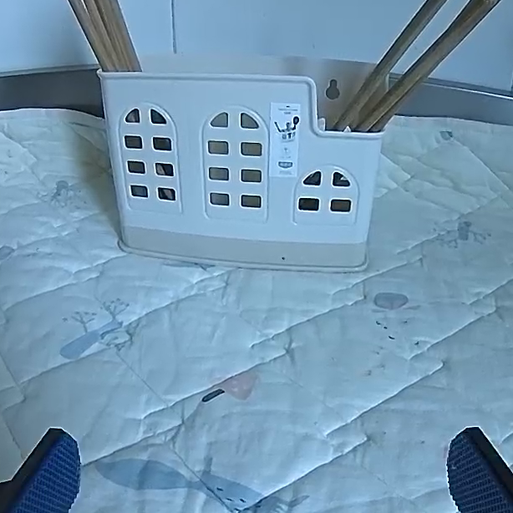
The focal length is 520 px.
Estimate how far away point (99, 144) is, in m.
0.490
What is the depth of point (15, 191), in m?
0.484
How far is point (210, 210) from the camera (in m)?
0.359
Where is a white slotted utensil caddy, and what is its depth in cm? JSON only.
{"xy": [226, 166], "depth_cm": 33.7}
